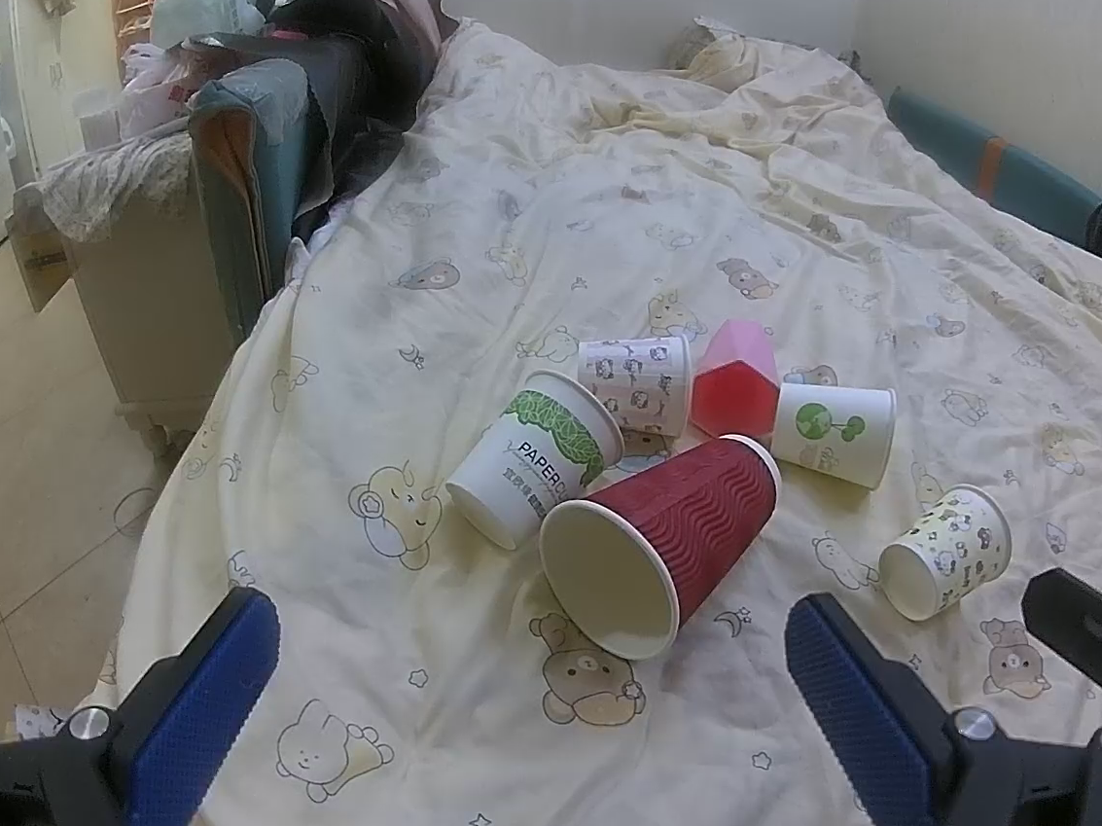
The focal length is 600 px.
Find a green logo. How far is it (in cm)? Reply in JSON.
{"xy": [539, 412], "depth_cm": 32.1}
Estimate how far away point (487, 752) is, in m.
0.239
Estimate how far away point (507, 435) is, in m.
0.317
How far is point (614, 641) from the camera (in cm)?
28.8
